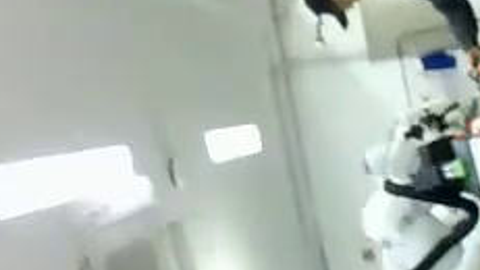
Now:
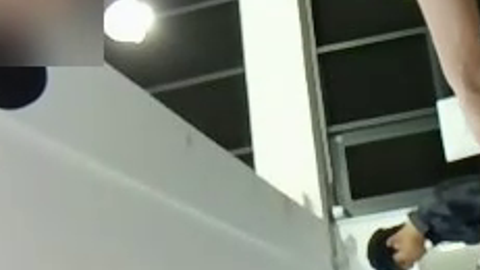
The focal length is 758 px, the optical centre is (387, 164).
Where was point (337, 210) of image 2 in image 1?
out of view
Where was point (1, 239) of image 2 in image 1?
out of view
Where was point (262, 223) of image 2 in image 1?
out of view
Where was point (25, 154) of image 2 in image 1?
out of view
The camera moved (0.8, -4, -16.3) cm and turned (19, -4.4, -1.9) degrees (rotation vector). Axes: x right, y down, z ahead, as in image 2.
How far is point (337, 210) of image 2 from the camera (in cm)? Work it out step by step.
Match in image 1: out of view, so can't triangulate
Depth by eye ≈ 560.9 cm
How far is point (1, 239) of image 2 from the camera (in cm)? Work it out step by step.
Match in image 1: out of view, so can't triangulate
Depth by eye ≈ 221.0 cm
